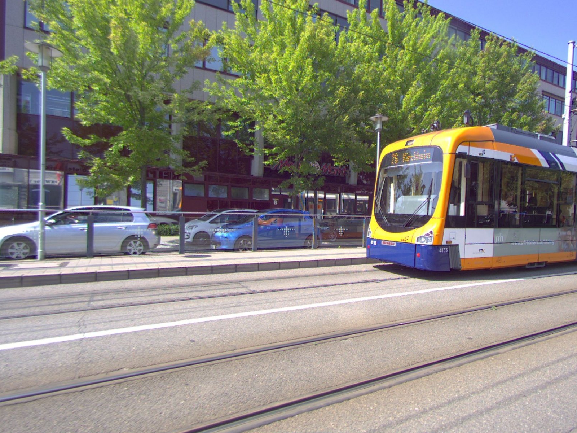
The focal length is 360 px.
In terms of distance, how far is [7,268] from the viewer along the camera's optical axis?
6.01m

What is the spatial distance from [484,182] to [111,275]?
303 inches

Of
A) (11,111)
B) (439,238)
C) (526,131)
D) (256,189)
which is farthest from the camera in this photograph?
(256,189)

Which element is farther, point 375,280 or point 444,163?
point 444,163

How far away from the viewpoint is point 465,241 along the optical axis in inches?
286

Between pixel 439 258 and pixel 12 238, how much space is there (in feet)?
33.2

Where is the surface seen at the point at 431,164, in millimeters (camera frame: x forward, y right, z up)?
(8011, 3326, 1157)

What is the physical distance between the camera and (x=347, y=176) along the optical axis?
1036 inches

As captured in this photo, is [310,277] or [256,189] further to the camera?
[256,189]

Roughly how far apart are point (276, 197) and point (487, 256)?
14.7 meters

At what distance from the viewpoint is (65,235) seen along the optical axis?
9.72m

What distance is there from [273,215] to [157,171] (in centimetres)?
857

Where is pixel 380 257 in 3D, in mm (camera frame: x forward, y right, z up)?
(9299, 2454, -1058)

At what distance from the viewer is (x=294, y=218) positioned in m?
12.7

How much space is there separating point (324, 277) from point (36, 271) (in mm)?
4816

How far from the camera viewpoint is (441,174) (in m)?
9.07

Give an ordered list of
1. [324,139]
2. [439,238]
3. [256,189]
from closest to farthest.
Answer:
1. [439,238]
2. [324,139]
3. [256,189]

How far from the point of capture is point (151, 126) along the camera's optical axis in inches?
493

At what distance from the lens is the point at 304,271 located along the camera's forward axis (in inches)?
292

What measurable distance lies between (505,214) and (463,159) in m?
1.63

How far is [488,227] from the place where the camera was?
7.59m

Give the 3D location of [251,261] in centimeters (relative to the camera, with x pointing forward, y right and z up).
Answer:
(766, -77, -92)

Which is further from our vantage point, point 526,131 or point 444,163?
point 526,131
